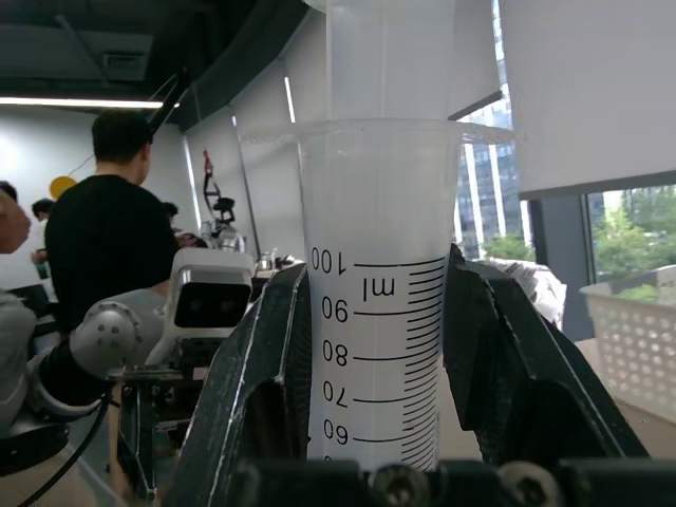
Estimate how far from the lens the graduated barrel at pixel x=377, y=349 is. 3.5 inches
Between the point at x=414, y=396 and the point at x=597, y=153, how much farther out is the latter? 34.8 inches
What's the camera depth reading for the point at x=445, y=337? 3.7 inches
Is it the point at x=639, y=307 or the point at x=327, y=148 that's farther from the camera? the point at x=639, y=307
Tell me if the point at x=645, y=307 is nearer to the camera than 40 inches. yes
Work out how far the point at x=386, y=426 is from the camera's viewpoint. 3.7 inches
